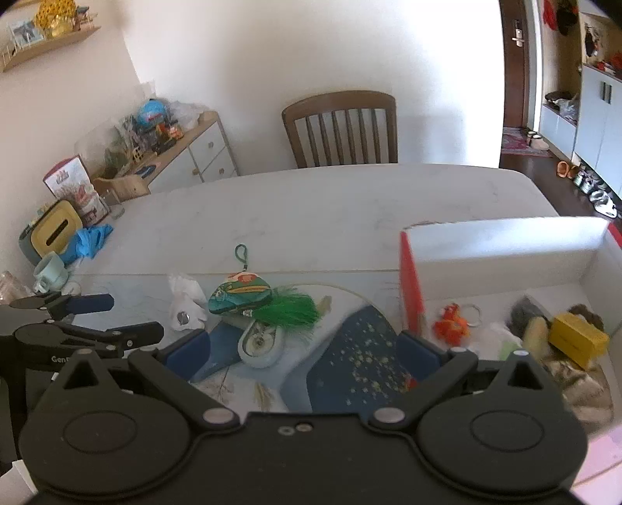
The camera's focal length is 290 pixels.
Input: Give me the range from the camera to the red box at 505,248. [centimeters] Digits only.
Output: 24.9
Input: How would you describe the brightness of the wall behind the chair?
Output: The wall is brightly lit, with a strongly washed-out area to the right of the chair.
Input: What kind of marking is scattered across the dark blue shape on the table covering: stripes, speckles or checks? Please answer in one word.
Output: Speckles
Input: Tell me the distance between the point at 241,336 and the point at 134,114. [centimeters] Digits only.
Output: 124.5
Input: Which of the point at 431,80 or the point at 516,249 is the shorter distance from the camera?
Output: point at 516,249
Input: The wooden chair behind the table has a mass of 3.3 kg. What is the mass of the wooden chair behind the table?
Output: 3.3 kg
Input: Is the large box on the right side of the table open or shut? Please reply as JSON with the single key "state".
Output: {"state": "open"}
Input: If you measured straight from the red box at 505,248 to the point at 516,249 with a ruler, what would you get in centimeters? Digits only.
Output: 1.5
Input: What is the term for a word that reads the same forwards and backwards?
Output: Such a word is called a palindrome.
